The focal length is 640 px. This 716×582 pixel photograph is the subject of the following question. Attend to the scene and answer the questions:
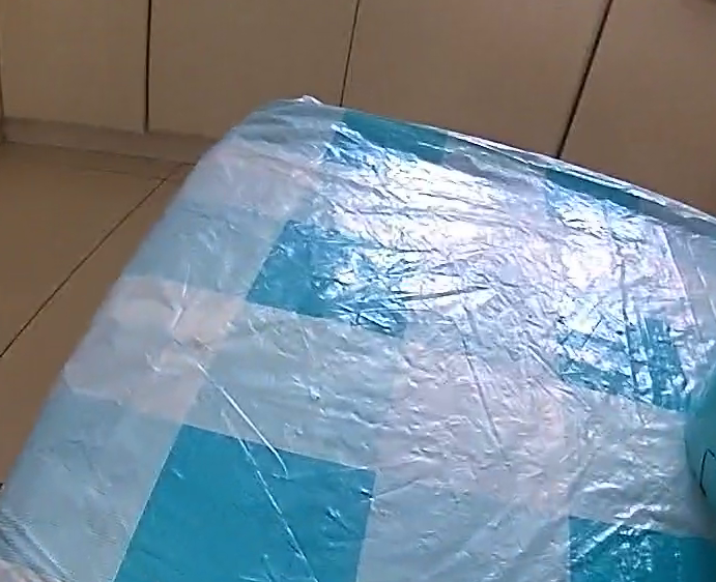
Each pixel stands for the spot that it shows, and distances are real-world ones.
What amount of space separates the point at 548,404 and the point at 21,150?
1.324 metres

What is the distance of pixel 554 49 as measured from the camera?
2.970ft

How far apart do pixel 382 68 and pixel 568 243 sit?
795 millimetres

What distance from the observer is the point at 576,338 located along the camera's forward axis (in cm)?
22.7

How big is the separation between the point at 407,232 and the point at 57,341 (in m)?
0.677

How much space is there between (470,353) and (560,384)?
0.105 ft

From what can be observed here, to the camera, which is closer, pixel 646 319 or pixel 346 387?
pixel 346 387

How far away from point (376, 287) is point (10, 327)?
749 mm

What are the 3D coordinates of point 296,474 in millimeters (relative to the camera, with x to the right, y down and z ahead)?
(-16, 47, 161)

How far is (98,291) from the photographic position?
34.58 inches

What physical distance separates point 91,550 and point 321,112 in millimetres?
260

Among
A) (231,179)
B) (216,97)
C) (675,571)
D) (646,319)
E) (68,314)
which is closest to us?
(675,571)

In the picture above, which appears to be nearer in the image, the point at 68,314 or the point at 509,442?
the point at 509,442

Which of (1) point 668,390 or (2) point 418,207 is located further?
(2) point 418,207

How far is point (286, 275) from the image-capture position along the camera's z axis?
0.749 feet

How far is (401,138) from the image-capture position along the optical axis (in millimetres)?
331

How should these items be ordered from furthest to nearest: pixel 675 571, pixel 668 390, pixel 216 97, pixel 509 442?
pixel 216 97
pixel 668 390
pixel 509 442
pixel 675 571

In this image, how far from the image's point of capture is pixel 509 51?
3.043 ft

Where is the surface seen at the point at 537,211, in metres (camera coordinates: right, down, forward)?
(0.085, -0.040, 0.299)

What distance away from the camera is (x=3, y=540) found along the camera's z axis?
0.130m

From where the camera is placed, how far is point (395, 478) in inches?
6.48

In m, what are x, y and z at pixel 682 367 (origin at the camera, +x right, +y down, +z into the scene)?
(0.127, 0.026, 0.226)

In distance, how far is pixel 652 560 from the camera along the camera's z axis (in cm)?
15.2
